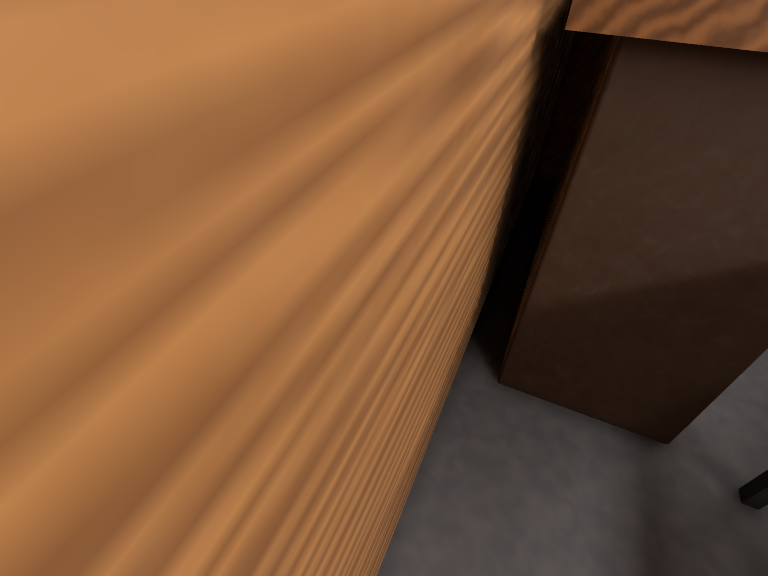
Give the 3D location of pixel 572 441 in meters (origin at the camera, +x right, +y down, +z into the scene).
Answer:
(0.467, 0.380, 1.030)

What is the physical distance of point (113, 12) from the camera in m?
0.077

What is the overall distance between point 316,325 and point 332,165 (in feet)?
0.250

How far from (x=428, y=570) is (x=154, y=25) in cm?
97.4

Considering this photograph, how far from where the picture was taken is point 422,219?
0.326 meters

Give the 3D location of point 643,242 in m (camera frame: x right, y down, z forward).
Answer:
(0.459, -0.081, 0.736)

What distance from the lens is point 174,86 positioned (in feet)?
0.304

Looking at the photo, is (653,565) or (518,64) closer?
(518,64)

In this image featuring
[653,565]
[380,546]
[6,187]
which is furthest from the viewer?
[653,565]

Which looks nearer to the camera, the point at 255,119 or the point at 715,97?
the point at 255,119

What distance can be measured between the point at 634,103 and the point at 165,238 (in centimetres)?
71.3

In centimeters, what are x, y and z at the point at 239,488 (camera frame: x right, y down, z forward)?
(-6.2, 8.6, 17.8)

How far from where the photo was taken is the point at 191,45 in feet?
0.307

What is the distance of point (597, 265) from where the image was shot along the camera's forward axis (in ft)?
2.624

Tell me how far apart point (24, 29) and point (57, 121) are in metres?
0.014

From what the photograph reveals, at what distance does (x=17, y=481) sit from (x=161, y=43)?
96 millimetres

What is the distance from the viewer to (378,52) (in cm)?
17.6

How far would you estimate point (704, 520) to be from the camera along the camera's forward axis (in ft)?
2.965

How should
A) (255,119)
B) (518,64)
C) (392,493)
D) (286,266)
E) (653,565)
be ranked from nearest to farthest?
(255,119) < (286,266) < (518,64) < (392,493) < (653,565)

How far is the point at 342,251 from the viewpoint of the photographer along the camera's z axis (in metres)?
0.203

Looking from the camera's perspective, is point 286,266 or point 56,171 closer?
point 56,171

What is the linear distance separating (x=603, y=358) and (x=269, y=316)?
956 millimetres

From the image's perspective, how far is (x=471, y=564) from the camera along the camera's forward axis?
2.742 feet
